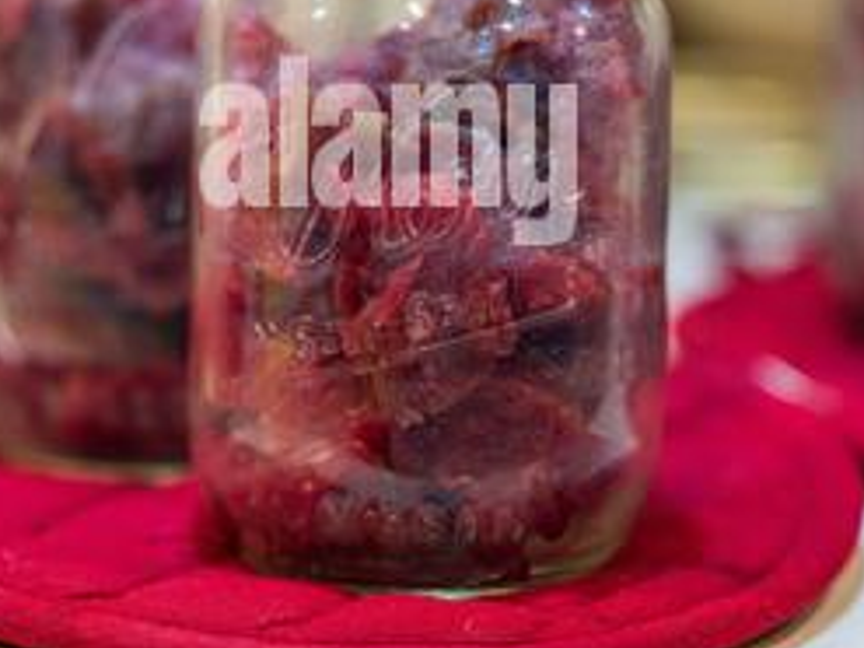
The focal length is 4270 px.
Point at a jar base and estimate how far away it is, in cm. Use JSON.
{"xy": [540, 576], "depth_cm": 71.3}
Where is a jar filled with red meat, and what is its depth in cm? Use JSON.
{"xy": [432, 176], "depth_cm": 69.3}
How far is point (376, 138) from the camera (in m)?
0.696
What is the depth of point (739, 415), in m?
0.794
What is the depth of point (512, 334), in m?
0.696
